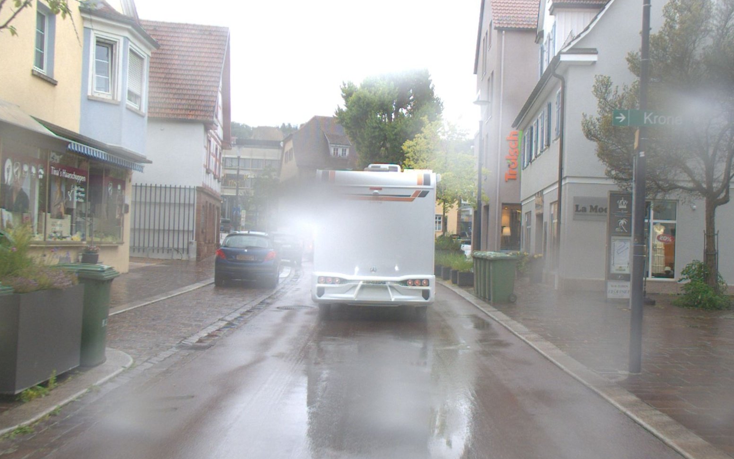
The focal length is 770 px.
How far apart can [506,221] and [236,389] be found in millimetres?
41178

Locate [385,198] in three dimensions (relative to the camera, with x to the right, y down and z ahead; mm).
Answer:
(341, -532, 13579)

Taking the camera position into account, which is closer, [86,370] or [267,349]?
[86,370]

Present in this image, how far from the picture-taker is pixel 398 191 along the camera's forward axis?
13.6 m

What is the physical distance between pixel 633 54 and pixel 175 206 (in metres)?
21.6

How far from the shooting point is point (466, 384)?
7906 mm

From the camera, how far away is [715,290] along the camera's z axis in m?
17.7

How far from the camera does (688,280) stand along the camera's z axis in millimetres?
18228

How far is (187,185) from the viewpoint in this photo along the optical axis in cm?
3357

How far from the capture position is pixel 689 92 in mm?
17509

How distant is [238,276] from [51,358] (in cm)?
1432

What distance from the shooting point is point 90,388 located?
7.56 meters

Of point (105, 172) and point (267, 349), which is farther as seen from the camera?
point (105, 172)

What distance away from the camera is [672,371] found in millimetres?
8490

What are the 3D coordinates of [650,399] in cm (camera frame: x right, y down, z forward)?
(263, 151, 700)

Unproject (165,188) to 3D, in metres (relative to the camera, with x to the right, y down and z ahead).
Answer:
(-8.67, -1.70, 33.47)

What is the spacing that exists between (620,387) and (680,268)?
48.8 ft

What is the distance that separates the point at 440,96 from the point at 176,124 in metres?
15.5

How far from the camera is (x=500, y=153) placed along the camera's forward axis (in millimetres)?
38208

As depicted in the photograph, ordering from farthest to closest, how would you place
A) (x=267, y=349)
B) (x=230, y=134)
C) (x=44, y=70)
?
(x=230, y=134)
(x=44, y=70)
(x=267, y=349)

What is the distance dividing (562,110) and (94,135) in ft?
43.2

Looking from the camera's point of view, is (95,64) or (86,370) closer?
(86,370)

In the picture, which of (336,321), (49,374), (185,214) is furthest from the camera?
(185,214)
